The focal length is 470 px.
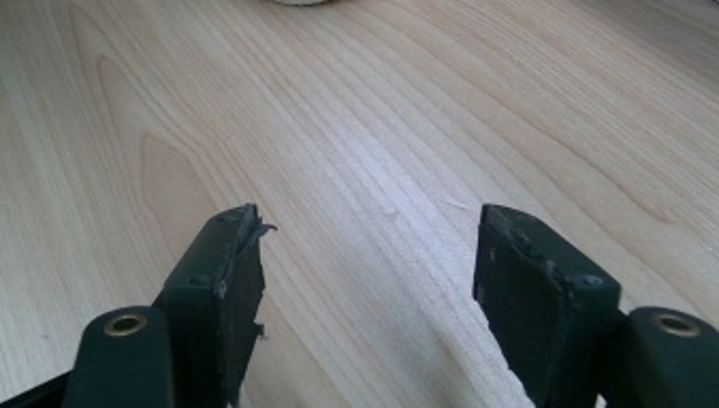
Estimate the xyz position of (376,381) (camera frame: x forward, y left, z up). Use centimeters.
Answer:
(13.8, -0.5, -5.3)

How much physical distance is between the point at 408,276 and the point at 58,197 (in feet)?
0.467

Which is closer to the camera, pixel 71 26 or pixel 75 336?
pixel 75 336

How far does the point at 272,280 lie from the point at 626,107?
0.465ft

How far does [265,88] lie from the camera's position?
7.69 inches

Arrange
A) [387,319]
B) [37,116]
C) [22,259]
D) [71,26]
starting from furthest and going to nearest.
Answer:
[71,26], [37,116], [22,259], [387,319]

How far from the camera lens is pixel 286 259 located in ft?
0.519

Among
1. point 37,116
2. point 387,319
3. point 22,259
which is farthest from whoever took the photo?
point 37,116

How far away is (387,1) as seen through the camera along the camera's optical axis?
0.213 metres

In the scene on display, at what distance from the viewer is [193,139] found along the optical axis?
0.612ft

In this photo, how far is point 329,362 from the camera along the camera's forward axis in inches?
5.57

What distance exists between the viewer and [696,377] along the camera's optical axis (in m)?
0.059

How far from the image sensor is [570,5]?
0.201 m

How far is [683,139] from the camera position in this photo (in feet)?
0.547

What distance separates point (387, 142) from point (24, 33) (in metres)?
0.201

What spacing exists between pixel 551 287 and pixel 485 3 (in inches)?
6.63

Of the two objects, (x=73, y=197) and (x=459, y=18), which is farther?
(x=459, y=18)

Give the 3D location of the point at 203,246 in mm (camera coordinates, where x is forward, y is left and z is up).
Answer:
(80, 28, -8)

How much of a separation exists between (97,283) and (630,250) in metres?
0.180

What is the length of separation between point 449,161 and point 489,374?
74 mm

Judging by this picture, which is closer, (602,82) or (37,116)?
(602,82)

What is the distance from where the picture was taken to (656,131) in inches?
6.67

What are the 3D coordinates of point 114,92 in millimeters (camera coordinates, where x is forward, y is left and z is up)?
(203, 111, 50)
